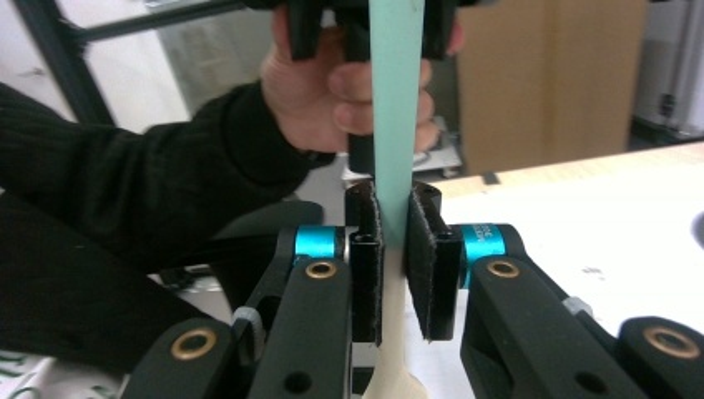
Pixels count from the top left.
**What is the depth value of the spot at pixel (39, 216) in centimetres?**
28cm

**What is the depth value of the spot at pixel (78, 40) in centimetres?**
104cm

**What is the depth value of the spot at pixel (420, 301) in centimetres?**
9cm

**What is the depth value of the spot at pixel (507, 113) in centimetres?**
179cm

